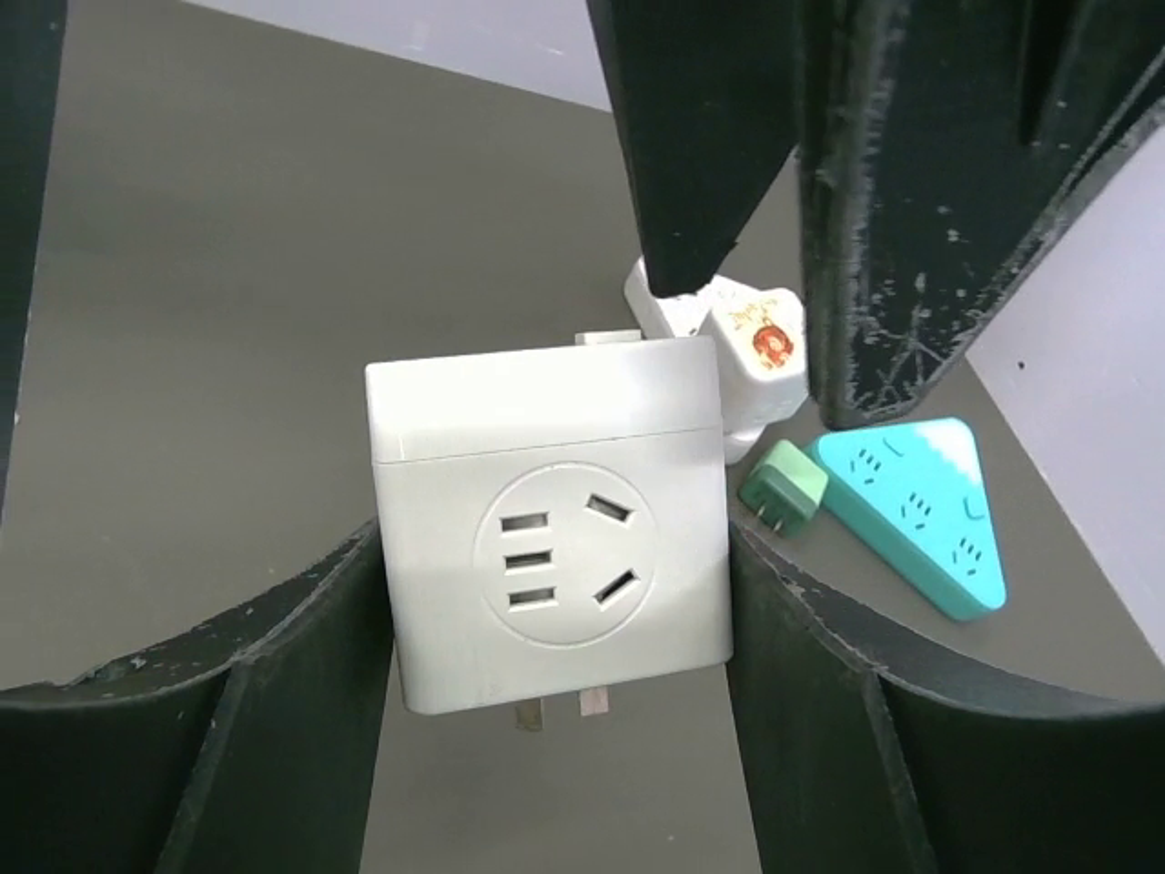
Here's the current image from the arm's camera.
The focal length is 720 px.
Horizontally speaking, does the plug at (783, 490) need to move left or right to be in the middle of the image?
A. left
B. right
Answer:
A
Is the white cube socket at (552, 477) narrow enough for gripper fingers that max out at 12 centimeters?
A. No
B. Yes
Answer:
B
Consider the white cube socket. Is the plug to its right or its left in the image?
A. left
B. right
Answer:
B
Thinking about the white cube socket, would the plug need to go farther away from the camera or closer to the camera to end up in the same spot?
A. farther
B. closer
Answer:
B
Is the plug wider than what fits between fingers that open to 3 centimeters?
A. No
B. Yes
Answer:
B
